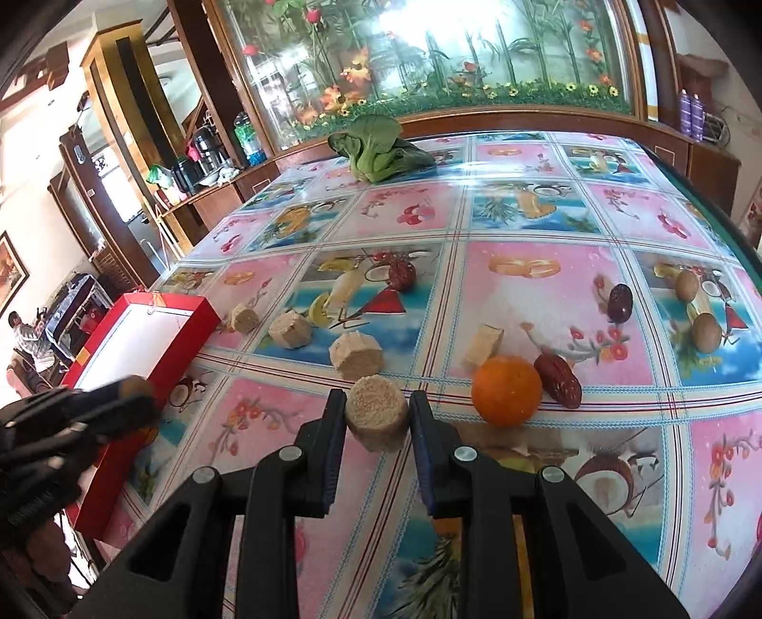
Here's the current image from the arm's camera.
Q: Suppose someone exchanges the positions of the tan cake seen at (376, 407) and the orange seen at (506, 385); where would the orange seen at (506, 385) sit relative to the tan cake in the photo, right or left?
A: Left.
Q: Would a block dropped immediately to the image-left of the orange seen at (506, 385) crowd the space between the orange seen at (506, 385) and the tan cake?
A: Yes.
